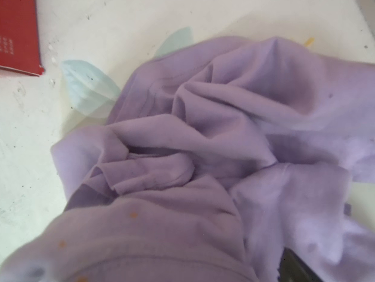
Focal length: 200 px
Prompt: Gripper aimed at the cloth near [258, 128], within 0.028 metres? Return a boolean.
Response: False

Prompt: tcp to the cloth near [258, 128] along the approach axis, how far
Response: About 4.5 centimetres

